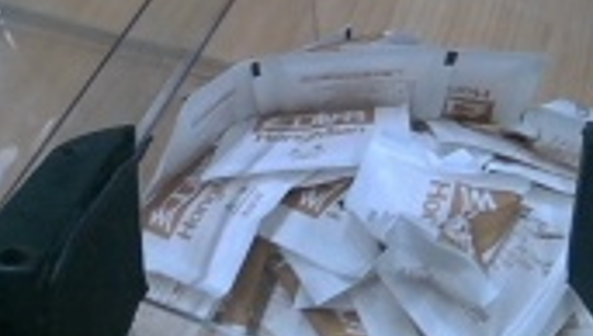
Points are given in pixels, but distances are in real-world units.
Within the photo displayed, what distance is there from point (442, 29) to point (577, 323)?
112 mm

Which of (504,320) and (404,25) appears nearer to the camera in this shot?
(504,320)

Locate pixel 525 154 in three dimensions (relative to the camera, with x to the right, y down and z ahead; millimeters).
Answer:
(77, -5, 255)

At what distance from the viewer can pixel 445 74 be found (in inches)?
10.23

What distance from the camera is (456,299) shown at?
198mm

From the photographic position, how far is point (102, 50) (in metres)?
0.36

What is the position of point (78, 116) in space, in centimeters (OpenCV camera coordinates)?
(-6.0, -1.4, 20.4)

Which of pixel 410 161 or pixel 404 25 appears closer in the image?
pixel 410 161

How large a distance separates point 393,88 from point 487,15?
4.0cm

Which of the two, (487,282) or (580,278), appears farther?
(487,282)

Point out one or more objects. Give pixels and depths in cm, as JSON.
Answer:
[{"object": "sachets", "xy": [358, 223], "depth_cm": 21.2}]

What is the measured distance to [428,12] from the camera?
0.26 m

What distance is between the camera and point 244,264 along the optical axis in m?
0.23

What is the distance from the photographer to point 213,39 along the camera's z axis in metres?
0.21

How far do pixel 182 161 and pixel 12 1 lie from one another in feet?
0.62

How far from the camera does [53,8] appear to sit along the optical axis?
36.7 cm

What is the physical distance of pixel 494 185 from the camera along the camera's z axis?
0.22 m

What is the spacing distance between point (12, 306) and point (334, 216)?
6.64 inches
